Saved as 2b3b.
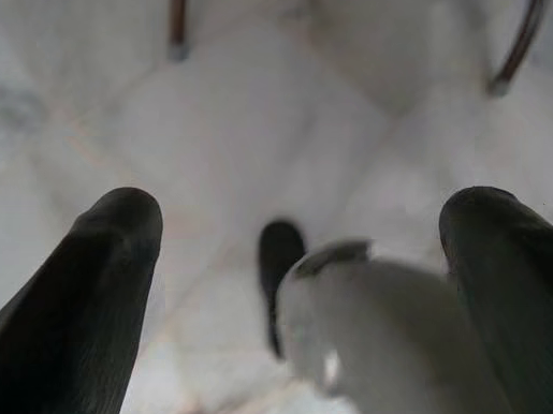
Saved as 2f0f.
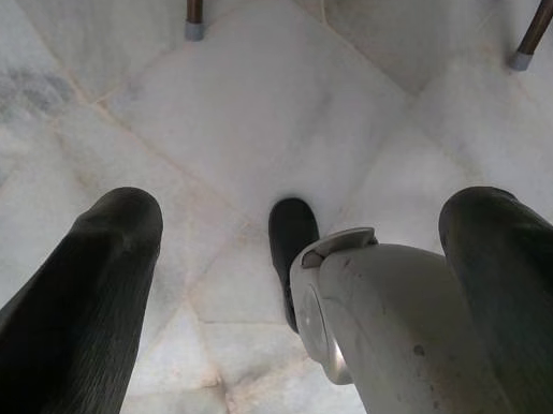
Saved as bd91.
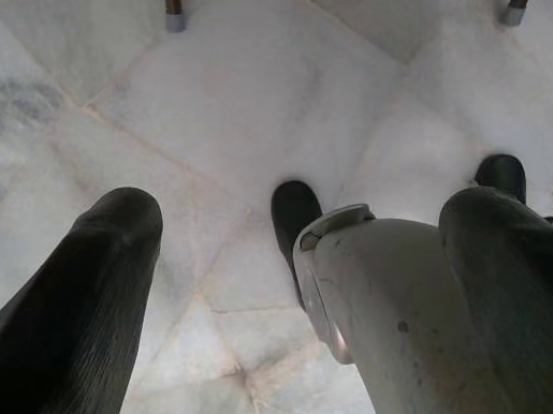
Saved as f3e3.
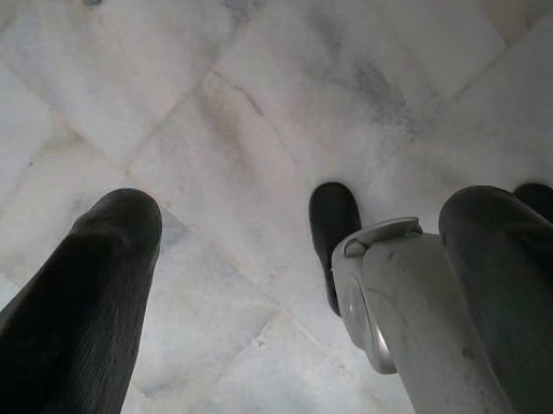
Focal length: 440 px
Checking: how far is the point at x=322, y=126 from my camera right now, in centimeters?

60.2 centimeters or so.

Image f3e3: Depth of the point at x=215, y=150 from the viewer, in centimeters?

Roughly 61.1 centimeters from the viewpoint.

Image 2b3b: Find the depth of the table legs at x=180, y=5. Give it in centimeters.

50.8 centimeters from the camera.

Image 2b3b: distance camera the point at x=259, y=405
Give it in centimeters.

Estimated at 59.7 centimeters.

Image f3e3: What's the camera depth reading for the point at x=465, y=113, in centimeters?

Its depth is about 59.0 centimeters.

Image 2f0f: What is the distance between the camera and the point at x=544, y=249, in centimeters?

About 7.4 centimeters.

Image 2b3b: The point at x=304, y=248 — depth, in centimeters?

Estimated at 59.9 centimeters.

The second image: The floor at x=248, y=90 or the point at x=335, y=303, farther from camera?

The floor at x=248, y=90 is deeper.

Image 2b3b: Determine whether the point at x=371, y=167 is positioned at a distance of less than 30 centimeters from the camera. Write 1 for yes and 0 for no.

0

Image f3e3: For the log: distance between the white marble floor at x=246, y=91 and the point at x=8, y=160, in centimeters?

Roughly 36.0 centimeters.

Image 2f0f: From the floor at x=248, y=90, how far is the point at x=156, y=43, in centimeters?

~13.7 centimeters

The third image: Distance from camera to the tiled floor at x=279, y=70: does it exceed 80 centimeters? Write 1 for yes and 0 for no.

0

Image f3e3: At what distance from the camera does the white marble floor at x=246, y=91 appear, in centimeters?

About 60.0 centimeters.

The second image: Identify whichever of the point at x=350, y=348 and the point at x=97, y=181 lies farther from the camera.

Farther: the point at x=97, y=181

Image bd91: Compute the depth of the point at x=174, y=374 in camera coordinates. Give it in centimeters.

The camera is 62.0 centimeters from the point at x=174, y=374.

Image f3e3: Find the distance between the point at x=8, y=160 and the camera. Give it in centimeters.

Close to 62.6 centimeters.

